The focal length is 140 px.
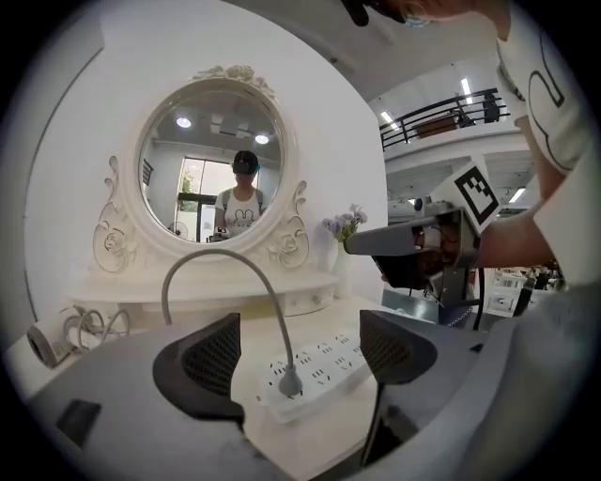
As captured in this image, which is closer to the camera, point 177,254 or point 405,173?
point 177,254

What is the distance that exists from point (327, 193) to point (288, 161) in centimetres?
21.4

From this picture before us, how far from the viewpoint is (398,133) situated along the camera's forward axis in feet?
8.248

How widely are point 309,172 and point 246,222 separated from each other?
1.018 feet

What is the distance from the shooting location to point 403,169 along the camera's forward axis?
2.534 metres

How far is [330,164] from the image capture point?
0.587 meters

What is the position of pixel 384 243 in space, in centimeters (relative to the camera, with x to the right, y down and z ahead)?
(8.4, 0.4, 13.2)

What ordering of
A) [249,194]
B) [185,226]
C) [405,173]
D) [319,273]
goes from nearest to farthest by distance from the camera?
[185,226] < [249,194] < [319,273] < [405,173]

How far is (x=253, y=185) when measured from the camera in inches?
17.01

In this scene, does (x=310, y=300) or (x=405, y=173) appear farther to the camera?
(x=405, y=173)

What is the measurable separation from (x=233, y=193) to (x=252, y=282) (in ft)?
0.912

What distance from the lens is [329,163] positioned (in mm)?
585

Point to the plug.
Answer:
[288,383]

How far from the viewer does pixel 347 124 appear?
2.229 ft

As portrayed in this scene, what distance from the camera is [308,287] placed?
366mm

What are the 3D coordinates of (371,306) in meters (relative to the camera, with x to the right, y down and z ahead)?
(0.235, 0.227, 0.424)

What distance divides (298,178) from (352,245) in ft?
1.303

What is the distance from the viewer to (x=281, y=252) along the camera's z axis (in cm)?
45.8
